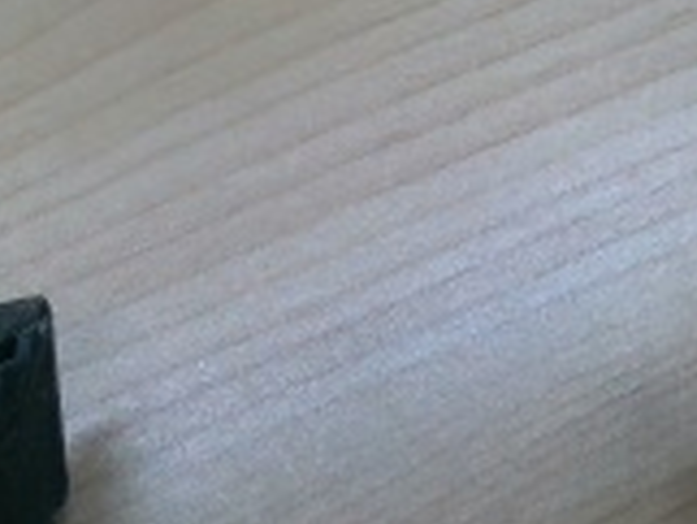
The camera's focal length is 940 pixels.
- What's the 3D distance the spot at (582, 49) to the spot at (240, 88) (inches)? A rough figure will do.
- 2 in
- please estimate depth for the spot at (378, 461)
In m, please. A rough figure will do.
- 0.10 m
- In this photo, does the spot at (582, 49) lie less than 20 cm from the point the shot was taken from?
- yes
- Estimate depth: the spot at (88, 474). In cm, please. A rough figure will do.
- 10 cm
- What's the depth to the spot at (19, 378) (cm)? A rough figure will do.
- 8 cm
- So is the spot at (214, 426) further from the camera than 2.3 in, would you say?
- yes
